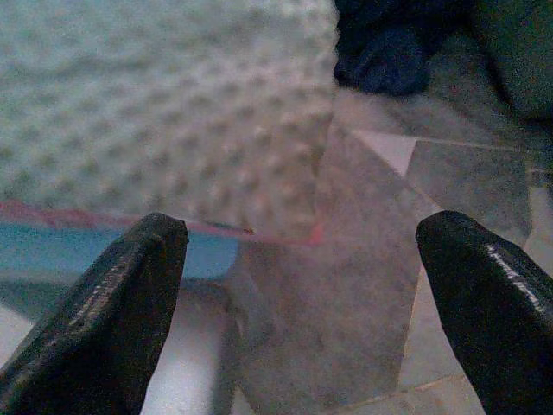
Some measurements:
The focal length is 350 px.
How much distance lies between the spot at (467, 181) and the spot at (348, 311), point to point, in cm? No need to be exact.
36 cm
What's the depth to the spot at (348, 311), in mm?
547 mm
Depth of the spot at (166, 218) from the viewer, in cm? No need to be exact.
9 cm
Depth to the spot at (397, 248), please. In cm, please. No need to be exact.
60 cm
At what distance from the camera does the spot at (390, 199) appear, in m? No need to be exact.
0.64 m
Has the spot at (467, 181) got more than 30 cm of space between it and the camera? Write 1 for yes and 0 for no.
1
